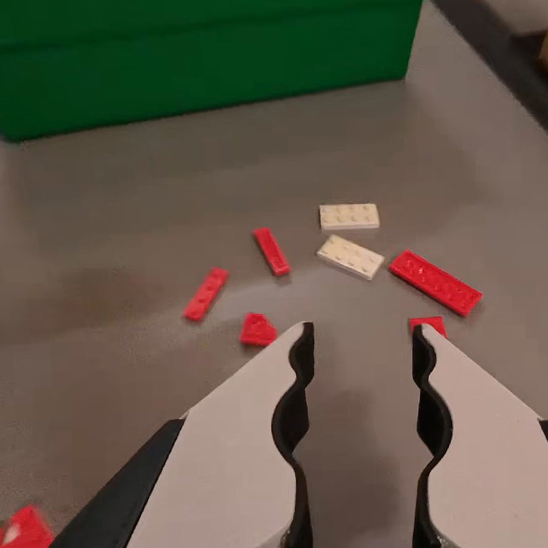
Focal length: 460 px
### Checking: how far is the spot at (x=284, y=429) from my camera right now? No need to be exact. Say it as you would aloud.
nine centimetres

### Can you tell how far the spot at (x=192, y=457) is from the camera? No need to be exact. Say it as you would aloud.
eight centimetres

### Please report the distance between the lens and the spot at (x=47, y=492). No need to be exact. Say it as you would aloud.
nineteen centimetres

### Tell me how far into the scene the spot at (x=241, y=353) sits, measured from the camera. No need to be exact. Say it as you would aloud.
twenty-two centimetres

